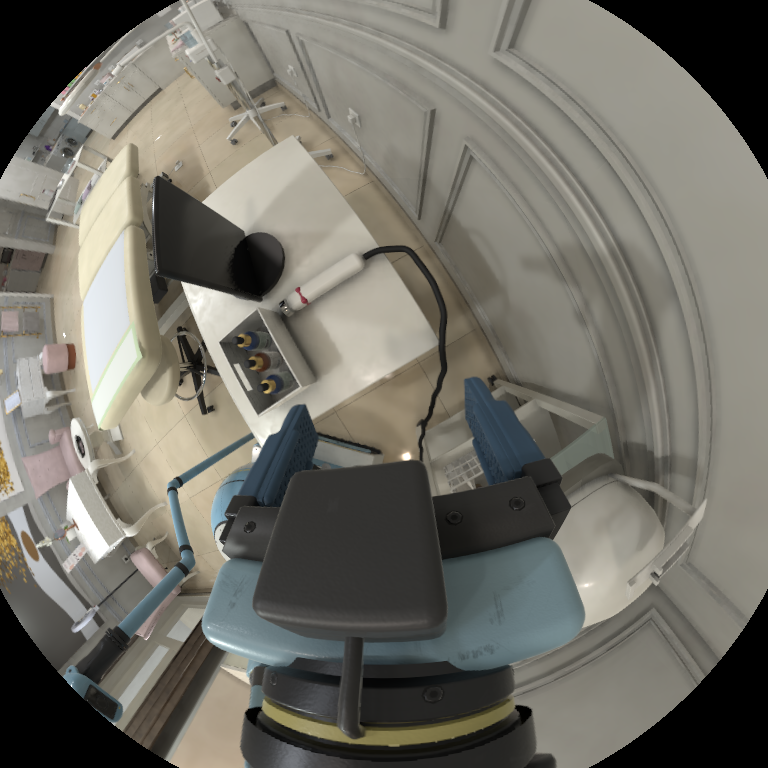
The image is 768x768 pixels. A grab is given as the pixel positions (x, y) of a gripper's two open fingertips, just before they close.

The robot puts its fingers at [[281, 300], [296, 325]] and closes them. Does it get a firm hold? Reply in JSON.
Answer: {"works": false, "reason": "off_balance"}

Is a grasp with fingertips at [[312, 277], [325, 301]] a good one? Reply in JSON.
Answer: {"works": true}

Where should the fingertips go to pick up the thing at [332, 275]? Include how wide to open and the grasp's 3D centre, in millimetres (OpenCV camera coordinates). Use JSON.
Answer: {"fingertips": [[313, 274], [329, 300]], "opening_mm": 57, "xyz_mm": [-110, -169, 428]}

